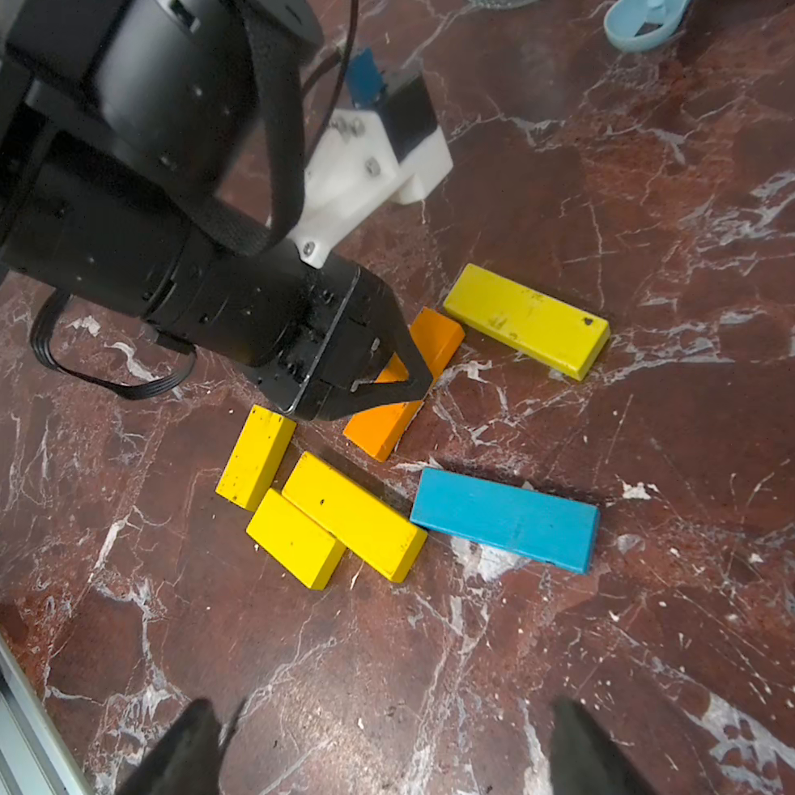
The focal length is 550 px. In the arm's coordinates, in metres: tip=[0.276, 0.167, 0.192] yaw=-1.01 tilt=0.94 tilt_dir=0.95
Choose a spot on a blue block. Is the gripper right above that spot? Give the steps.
Blue block: pixel (529, 524)
Going straight down, the gripper lands at: (569, 679)
Error right in the image ~ -0.009 m
Error up in the image ~ 0.063 m
Image right, in the arm's axes = (cos(yaw), sin(yaw)) = (cos(-1.01), sin(-1.01)) = (0.532, -0.847)
Image up, in the arm's axes = (-sin(yaw), cos(yaw)) = (0.847, 0.532)
Move = error right * image right + error up * image up = -0.009 * (0.532, -0.847) + 0.063 * (0.847, 0.532) = (0.049, 0.041) m
New position = tip + move = (0.276, 0.167) + (0.049, 0.041) = (0.325, 0.208) m
Distance to move = sqrt(0.049**2 + 0.041**2) = 0.064 m
Lined up (within 0.02 m)? 0.064 >= 0.02, so no
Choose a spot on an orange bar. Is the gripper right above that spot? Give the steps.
Orange bar: pixel (378, 433)
Going straight down, the gripper lands at: (569, 679)
Error right in the image ~ -0.090 m
Error up in the image ~ 0.119 m
Image right, in the arm's axes = (cos(yaw), sin(yaw)) = (cos(-1.01), sin(-1.01)) = (0.532, -0.847)
Image up, in the arm's axes = (-sin(yaw), cos(yaw)) = (0.847, 0.532)
Move = error right * image right + error up * image up = -0.090 * (0.532, -0.847) + 0.119 * (0.847, 0.532) = (0.053, 0.140) m
New position = tip + move = (0.276, 0.167) + (0.053, 0.140) = (0.329, 0.307) m
Distance to move = sqrt(0.053**2 + 0.140**2) = 0.150 m
Lined up (within 0.02 m)? 0.150 >= 0.02, so no
